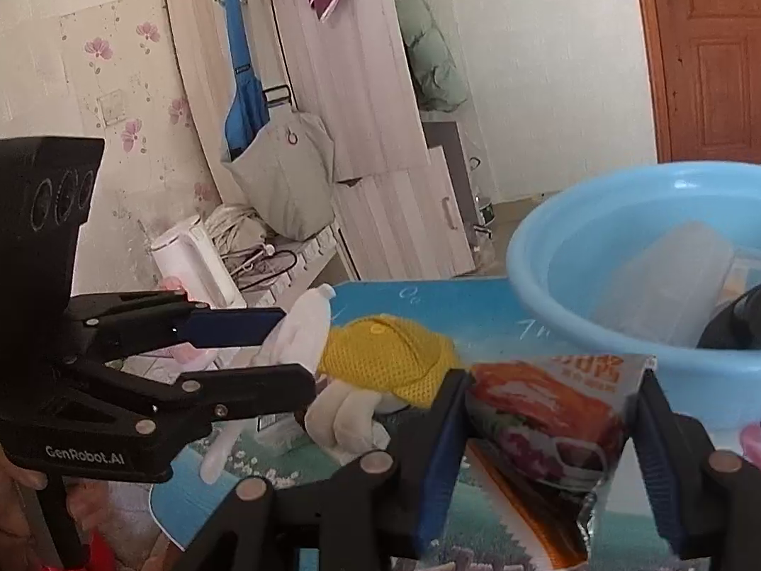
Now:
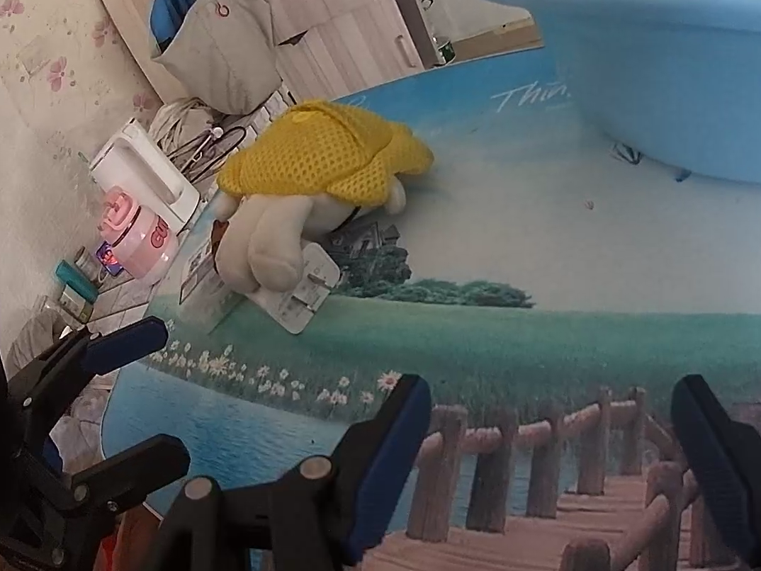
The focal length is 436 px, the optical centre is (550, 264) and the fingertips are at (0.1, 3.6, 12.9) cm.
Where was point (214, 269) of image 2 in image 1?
[297, 421]
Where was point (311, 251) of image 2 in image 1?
[377, 429]
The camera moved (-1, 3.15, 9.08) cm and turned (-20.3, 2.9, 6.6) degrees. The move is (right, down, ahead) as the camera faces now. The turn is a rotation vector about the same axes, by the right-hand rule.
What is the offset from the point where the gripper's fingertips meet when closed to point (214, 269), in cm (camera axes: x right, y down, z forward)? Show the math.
In image 1: (297, 421)
Lens distortion: too large to triangulate
Depth ≈ 18.0 cm
Right of the camera ≈ -17.8 cm
Down from the camera ≈ 0.2 cm
From the fingertips = (right, down, depth) - fingertips = (-17.8, 0.2, 18.0) - (0.1, 3.6, 12.9) = (-17.9, -3.4, 5.1) cm
Is that point where the fingertips would close? no
